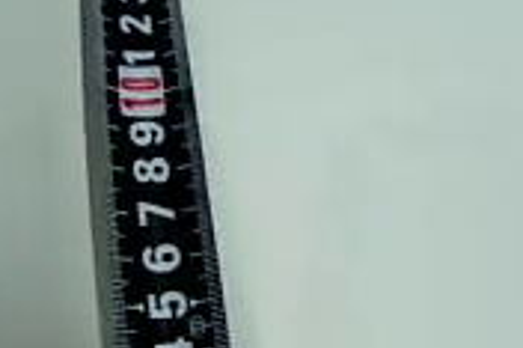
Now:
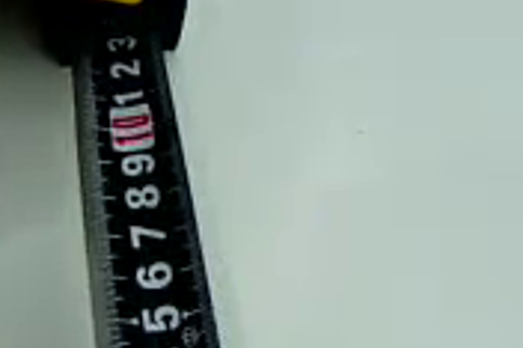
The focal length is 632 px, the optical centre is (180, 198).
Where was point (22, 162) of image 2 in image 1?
out of view
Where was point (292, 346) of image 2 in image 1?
out of view
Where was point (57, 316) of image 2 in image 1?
out of view
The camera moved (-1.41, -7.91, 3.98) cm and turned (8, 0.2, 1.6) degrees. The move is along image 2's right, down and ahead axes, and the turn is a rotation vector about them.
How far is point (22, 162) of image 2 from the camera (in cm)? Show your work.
Same point in image 1: out of view, so can't triangulate
Estimated depth ~ 16.6 cm
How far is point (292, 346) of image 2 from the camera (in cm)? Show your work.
Same point in image 1: out of view, so can't triangulate
Estimated depth ~ 14.0 cm
